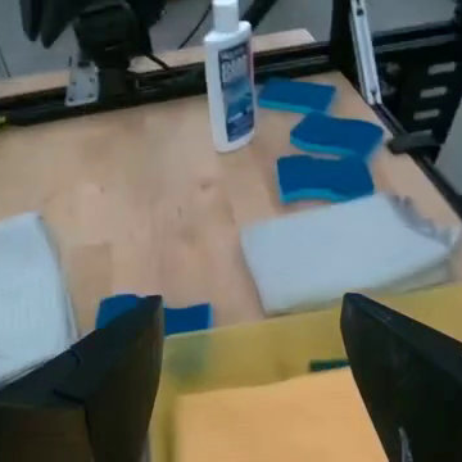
Sideways adjustment for the orange cloth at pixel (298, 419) in centimetres?
4.7 cm to the right
The orange cloth: how far in front of the fingers, along the direction the hand points in centimetres?
12.2 cm
